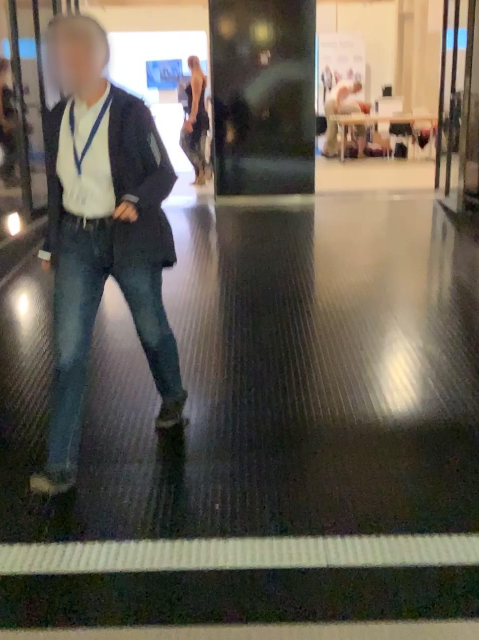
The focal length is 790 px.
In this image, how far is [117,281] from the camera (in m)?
3.17

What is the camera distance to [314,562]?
257cm

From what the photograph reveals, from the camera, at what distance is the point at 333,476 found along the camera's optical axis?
312 cm

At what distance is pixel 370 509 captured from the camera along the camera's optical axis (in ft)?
9.44

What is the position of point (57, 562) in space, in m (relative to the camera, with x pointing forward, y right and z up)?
(2.60, -0.59, -0.79)

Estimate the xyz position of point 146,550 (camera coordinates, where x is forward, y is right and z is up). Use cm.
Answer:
(264, -31, -76)

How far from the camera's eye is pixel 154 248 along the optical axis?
298 cm

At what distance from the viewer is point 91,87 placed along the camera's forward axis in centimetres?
292

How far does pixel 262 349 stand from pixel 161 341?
3.72 ft

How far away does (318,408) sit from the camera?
12.1ft

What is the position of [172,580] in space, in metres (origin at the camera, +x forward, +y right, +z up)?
(2.49, -0.21, -0.81)

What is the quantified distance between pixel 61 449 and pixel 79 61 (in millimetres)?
1411

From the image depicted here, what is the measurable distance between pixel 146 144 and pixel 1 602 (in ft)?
5.16

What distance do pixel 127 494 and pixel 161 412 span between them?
1.78ft

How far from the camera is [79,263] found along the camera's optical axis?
10.1 ft

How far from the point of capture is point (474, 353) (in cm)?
417

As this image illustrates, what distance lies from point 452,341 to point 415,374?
48cm
